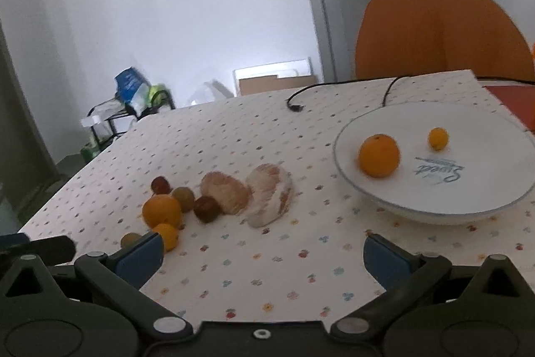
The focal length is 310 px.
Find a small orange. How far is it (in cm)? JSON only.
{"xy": [379, 157], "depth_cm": 26.7}
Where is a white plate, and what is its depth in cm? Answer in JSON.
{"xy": [488, 166], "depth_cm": 24.7}
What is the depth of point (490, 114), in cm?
27.3
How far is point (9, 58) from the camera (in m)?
1.872
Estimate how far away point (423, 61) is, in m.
0.636
